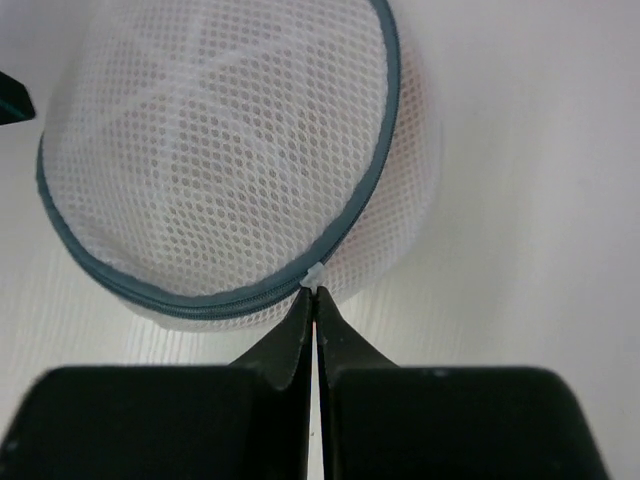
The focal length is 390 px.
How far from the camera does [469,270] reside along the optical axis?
256 millimetres

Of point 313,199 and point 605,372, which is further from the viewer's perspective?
point 605,372

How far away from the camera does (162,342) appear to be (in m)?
0.249

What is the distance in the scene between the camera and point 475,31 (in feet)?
0.840

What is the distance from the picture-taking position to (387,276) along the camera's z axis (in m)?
0.254

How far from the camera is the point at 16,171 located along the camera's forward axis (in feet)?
0.805

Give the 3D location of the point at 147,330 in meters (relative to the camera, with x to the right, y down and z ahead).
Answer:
(-0.109, 0.057, 0.249)

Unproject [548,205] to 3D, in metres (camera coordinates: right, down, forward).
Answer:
(0.153, -0.024, 0.258)

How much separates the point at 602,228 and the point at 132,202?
0.933 feet

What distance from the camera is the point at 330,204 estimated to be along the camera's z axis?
0.141 m

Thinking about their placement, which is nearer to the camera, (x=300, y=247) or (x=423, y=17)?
(x=300, y=247)

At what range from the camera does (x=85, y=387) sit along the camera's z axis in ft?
0.109

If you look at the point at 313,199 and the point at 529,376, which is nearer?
the point at 529,376

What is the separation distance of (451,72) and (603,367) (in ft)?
0.729

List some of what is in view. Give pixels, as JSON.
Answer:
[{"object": "bag", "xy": [229, 149]}]

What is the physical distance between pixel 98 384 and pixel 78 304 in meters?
0.254

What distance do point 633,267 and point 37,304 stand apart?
0.392 metres

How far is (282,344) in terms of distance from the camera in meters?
0.091
